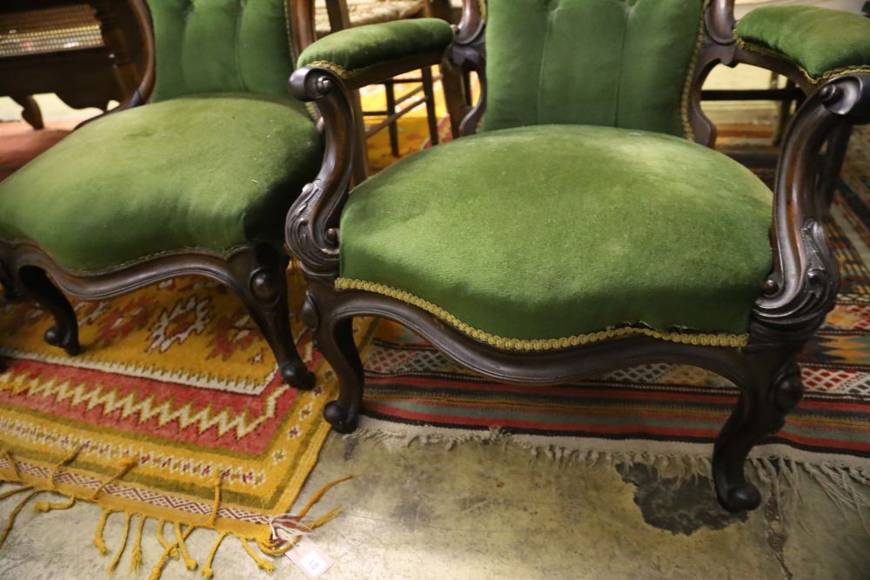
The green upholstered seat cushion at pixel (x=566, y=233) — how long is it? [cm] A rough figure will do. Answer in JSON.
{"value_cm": 52}
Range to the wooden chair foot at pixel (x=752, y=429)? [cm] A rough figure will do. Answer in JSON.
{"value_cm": 91}
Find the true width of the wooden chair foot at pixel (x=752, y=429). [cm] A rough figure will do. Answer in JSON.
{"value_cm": 6}
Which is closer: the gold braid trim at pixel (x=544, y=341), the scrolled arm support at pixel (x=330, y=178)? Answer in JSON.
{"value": "gold braid trim"}
